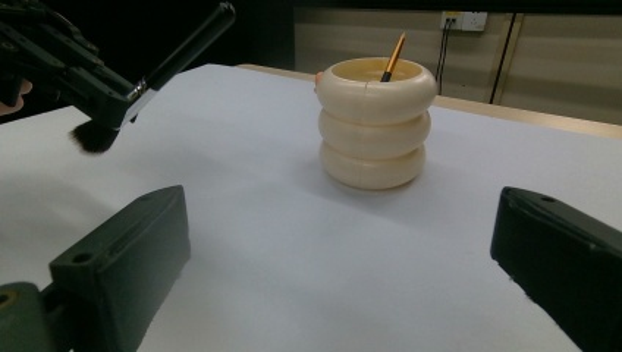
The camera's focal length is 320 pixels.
Prompt: Give your best guess for how wide the cup is. Measure in cm. No need to be exact.
Response: Approx. 10 cm.

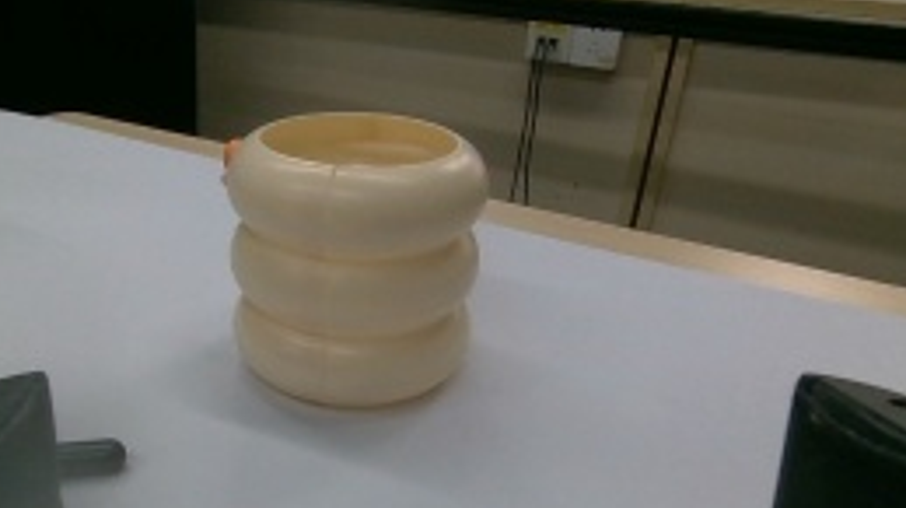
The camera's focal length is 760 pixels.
Prompt: Give your best guess for how wide the cream ribbed holder is. Measure in cm. No need to be exact.
Response: Approx. 10 cm.

